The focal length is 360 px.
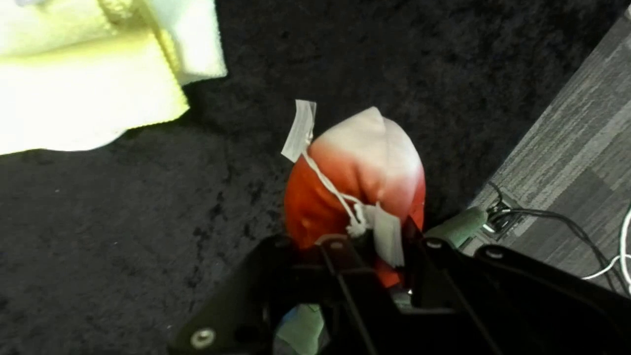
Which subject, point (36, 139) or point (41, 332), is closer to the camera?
point (36, 139)

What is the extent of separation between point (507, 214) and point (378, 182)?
136.6 cm

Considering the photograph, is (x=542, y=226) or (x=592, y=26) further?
(x=542, y=226)

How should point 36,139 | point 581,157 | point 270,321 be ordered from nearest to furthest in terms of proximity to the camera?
point 270,321
point 36,139
point 581,157

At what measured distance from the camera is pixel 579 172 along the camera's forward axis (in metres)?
1.295

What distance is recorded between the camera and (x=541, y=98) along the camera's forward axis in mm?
251

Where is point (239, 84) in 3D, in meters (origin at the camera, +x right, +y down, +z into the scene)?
(-0.049, -0.061, 0.229)

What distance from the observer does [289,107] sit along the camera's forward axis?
237mm

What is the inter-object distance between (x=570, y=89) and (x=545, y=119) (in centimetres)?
11.4

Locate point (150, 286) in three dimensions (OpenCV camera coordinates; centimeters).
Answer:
(-12.6, 8.1, 27.3)

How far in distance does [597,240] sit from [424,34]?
158.5cm

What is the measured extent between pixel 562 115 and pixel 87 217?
4.589 feet

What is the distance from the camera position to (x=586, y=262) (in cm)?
143.3

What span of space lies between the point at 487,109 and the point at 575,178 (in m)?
1.329

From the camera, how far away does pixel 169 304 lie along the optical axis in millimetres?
280

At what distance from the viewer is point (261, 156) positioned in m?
0.246

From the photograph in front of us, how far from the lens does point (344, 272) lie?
10.5 cm

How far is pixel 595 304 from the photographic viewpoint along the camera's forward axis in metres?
0.096

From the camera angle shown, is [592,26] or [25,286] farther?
[25,286]

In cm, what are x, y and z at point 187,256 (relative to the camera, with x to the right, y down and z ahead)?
(-9.6, 5.6, 26.7)

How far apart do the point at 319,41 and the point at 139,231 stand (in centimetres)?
18.1

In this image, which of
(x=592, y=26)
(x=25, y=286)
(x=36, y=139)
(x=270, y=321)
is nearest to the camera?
(x=270, y=321)

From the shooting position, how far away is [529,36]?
236 mm
